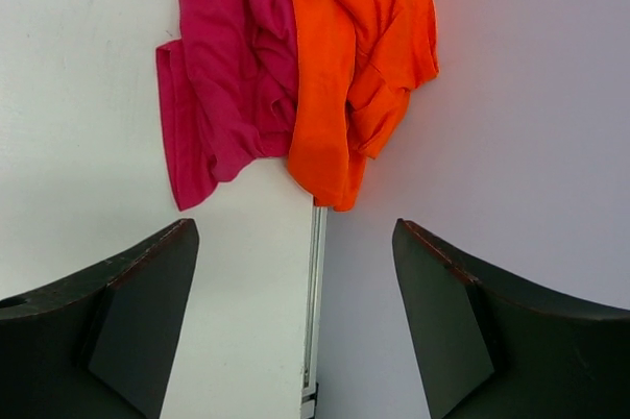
As seen in the picture, which way should the gripper move horizontally to make room between itself and the pink t-shirt @ (227, 78)?
a: right
b: left
a
Determine whether a 20 inches forward translation of the gripper moves the fingertips beyond the point level with the pink t-shirt @ (227, 78).
a: Yes
b: No
a
